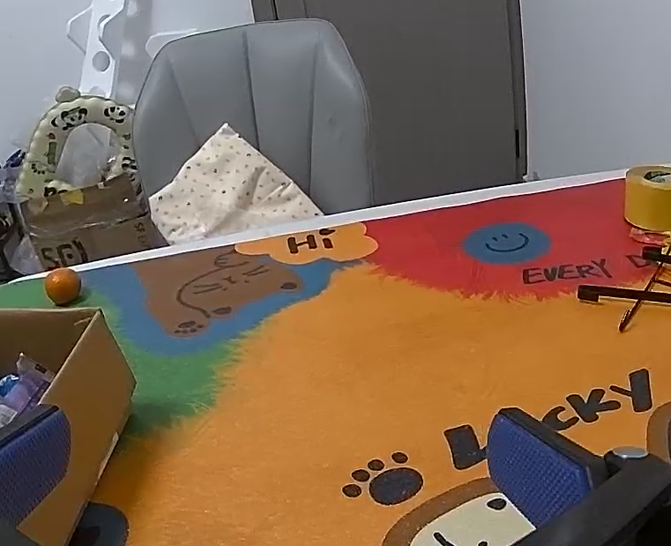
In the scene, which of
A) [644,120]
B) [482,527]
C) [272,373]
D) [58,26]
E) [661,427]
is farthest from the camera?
[58,26]

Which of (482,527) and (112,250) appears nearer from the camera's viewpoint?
(482,527)

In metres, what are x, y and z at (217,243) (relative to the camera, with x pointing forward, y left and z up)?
(0.794, 0.143, 0.036)

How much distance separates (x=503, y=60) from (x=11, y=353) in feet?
6.597

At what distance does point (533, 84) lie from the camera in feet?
6.820

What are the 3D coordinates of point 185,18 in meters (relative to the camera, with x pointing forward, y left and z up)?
(1.978, 0.472, 0.820)

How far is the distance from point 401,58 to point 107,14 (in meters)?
0.968

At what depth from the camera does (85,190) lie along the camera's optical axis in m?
1.873

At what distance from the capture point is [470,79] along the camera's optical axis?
2177 mm

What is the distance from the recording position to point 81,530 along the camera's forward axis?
1.385 ft

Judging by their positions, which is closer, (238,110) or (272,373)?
(272,373)

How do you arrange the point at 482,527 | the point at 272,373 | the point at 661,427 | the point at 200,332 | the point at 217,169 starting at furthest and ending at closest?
the point at 217,169
the point at 200,332
the point at 272,373
the point at 661,427
the point at 482,527

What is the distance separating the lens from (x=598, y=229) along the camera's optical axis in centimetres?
69.8

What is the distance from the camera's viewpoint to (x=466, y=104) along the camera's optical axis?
222.1 cm

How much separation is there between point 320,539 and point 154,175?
38.78 inches

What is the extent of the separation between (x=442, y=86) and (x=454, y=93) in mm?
51

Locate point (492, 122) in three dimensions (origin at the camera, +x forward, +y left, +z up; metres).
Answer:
(2.258, -0.561, 0.528)

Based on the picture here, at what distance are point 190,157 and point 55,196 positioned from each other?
80.0 centimetres

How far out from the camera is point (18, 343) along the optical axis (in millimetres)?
511

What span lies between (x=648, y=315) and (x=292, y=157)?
2.889 feet

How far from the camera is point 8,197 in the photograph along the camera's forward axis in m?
1.903

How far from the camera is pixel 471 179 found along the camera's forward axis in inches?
92.72

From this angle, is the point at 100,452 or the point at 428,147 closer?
the point at 100,452
